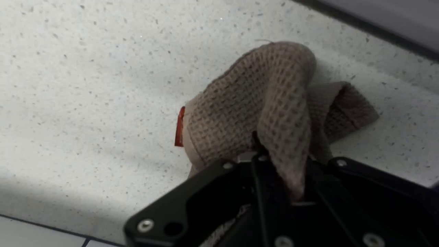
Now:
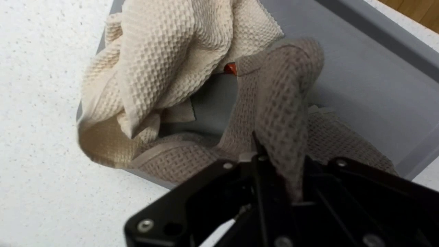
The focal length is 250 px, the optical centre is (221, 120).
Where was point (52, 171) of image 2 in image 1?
[104, 29]
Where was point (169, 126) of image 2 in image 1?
out of view
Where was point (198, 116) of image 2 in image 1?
out of view
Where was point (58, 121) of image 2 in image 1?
out of view
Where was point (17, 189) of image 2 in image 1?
[49, 81]
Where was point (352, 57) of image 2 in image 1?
out of view
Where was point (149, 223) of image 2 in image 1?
on the gripper
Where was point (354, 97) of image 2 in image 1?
out of view
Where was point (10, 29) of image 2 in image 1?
out of view
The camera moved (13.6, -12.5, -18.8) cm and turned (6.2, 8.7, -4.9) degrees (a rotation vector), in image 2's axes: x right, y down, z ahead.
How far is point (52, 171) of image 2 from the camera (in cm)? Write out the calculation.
In image 1: (104, 29)
Lens distortion: small
Without the rotation = (104, 29) rotated by (-6.2, -8.7, 4.9) degrees = (67, 41)
Shift in y = 41 - 171 = -130 px
Pixels from centre = 41 - 120 = -79 px
Depth = (focal length * move down - pixels from centre * move ahead) / shift = (250 * (-12.5) - (-79) * (-18.8)) / (-130) = (-3125 - 1485.2) / (-130) = -4610.2 / (-130) = 35.5 cm
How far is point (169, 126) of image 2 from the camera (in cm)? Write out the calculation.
In image 1: out of view, so can't triangulate
Depth by eye ~ 31.6 cm
